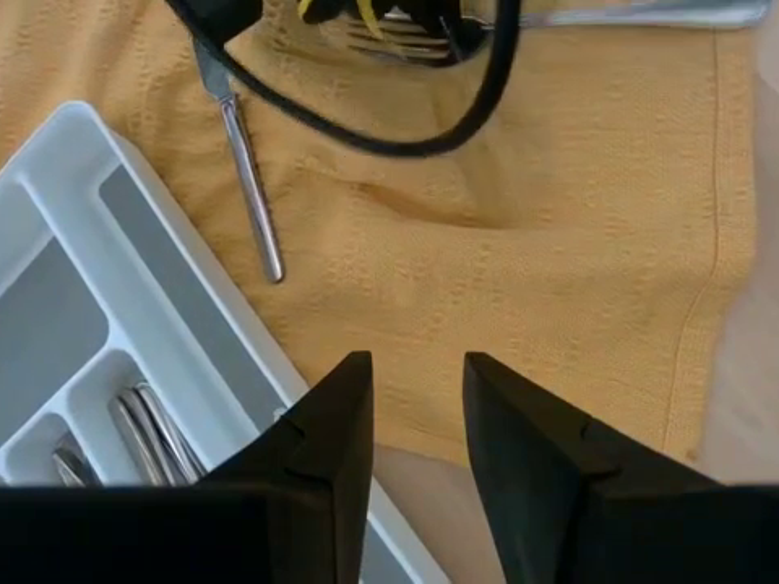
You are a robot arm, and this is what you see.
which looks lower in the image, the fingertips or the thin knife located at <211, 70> the fingertips
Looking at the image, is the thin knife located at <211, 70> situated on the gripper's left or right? left
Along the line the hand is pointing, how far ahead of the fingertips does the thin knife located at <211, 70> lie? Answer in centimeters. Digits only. 24.6
